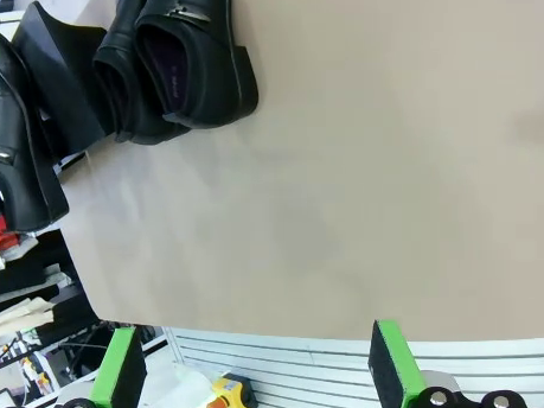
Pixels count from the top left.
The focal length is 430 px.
What is the Euclidean distance between the spot at (389,122) and the spot at (238,247)?
(A) 127.6 centimeters
(B) 45.6 centimeters
(C) 76.3 centimeters
(D) 27.3 centimeters
=> D
What is the Euclidean distance between the spot at (172,146) and the spot at (295,145)?
(A) 11.6 centimeters
(B) 3.2 centimeters
(C) 6.1 centimeters
(D) 22.0 centimeters
=> D
What is the Euclidean distance between the spot at (420,154) and the spot at (357,355)?
(A) 17.3 centimeters
(B) 11.1 centimeters
(C) 26.9 centimeters
(D) 41.8 centimeters
=> D
For my depth test, please say which of the spot at (238,247) and the spot at (389,122) is the farther object.
(A) the spot at (238,247)
(B) the spot at (389,122)
=> A
Please tell me the depth of the spot at (52,325) as seen from the camera.
(A) 259.2 centimeters
(B) 127.2 centimeters
=> A
For this image, determine the depth of the spot at (172,146).
(A) 37.7 centimeters
(B) 93.7 centimeters
(C) 59.5 centimeters
(D) 147.8 centimeters
=> C
Of the two, the spot at (295,145) and the spot at (357,355), which one is farther back?
(A) the spot at (357,355)
(B) the spot at (295,145)
=> A
Along the viewing direction, how far away is the spot at (420,154)?
(A) 114.1 centimeters
(B) 20.2 centimeters
(C) 64.1 centimeters
(D) 36.0 centimeters
=> D
